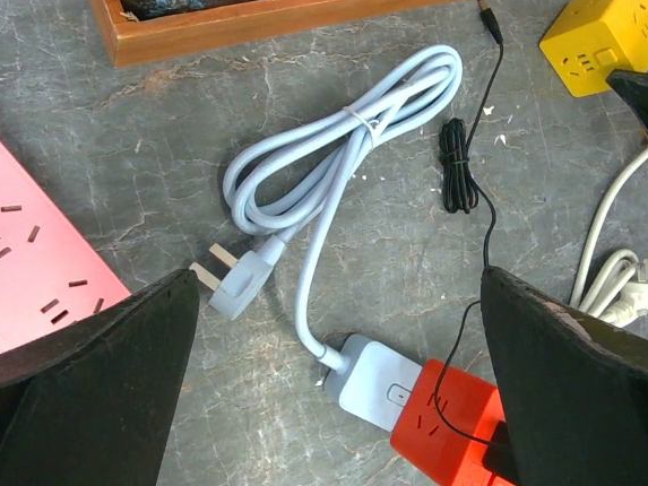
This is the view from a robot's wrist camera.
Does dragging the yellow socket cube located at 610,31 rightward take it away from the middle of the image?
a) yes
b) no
a
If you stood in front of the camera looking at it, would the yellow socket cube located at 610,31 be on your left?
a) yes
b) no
a
